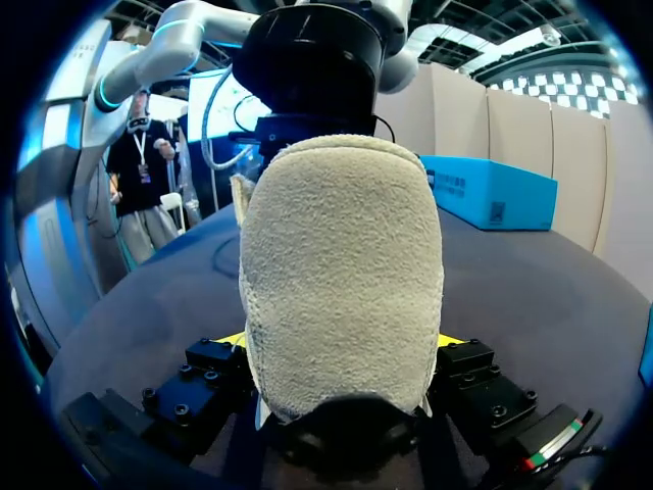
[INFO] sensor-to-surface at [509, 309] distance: 156mm.
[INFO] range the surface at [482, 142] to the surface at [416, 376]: 2409mm.
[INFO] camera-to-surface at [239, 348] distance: 77mm.
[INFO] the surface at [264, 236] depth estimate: 61mm.
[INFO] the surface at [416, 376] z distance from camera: 58mm.
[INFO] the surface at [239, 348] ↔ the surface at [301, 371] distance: 39mm.
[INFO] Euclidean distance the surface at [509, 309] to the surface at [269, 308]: 212mm.
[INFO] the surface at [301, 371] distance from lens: 55mm.
